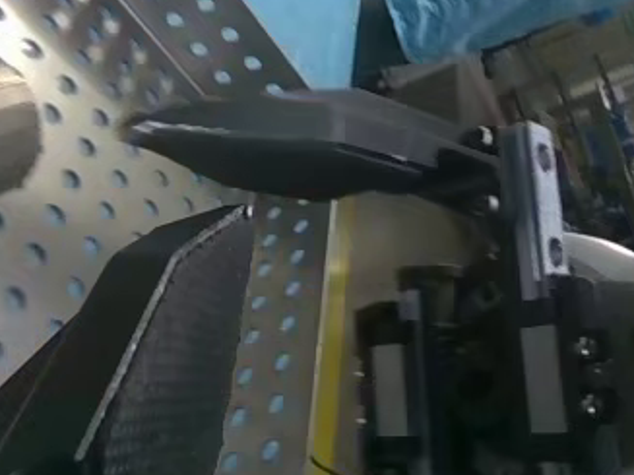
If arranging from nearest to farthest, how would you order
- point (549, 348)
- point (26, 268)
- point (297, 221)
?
point (549, 348), point (26, 268), point (297, 221)

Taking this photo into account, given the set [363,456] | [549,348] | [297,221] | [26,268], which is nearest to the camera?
[549,348]

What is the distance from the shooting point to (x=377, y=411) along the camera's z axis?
16.4 centimetres

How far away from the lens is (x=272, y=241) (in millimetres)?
287

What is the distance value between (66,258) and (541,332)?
139mm

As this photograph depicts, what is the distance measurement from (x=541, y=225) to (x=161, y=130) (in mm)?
71

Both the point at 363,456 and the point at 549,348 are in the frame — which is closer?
the point at 549,348

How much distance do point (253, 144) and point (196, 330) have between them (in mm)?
51

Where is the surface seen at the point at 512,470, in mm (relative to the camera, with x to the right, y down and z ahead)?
(38, 45, 149)

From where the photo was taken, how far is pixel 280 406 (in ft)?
0.797

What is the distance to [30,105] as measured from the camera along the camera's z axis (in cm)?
17.6

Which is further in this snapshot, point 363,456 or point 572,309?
point 363,456

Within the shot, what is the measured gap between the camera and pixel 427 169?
0.461 ft

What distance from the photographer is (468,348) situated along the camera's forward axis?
15.0 cm

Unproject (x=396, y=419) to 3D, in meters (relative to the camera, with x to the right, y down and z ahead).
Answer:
(0.017, 0.038, 0.163)

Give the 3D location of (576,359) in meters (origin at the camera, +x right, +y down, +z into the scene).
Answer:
(0.048, 0.022, 0.137)

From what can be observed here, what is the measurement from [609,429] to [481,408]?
25mm

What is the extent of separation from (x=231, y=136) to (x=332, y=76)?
1.101ft

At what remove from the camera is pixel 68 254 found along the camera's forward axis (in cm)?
22.2

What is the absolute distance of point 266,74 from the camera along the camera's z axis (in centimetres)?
30.8

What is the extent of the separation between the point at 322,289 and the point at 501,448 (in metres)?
0.122

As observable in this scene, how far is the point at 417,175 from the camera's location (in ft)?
0.461
